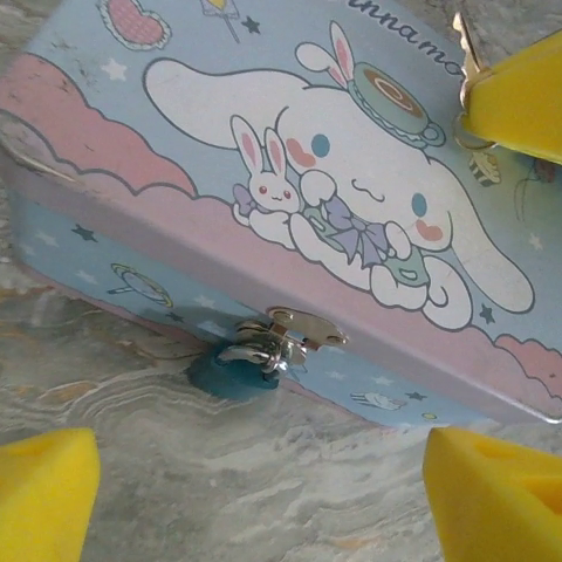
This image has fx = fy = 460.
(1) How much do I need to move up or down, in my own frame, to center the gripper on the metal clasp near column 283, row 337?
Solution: Up by 0.3 cm
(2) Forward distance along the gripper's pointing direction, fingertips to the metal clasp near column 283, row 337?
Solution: 3.8 cm
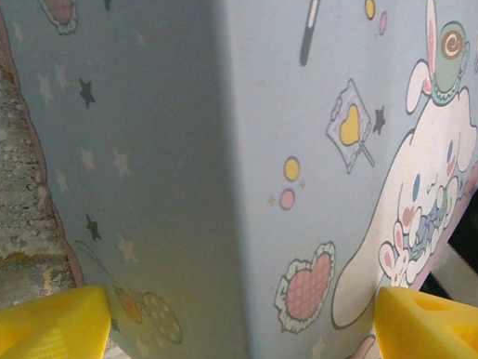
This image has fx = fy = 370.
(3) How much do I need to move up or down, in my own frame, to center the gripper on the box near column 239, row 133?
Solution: Up by 5.5 cm
